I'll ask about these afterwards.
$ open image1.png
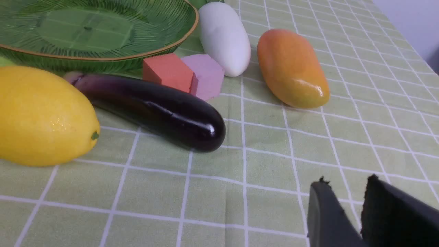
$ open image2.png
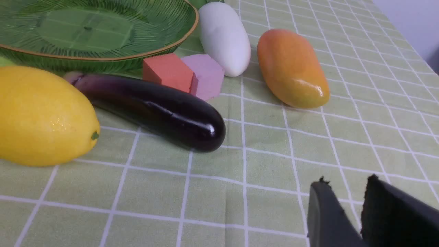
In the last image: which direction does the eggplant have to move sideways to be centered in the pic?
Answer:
right
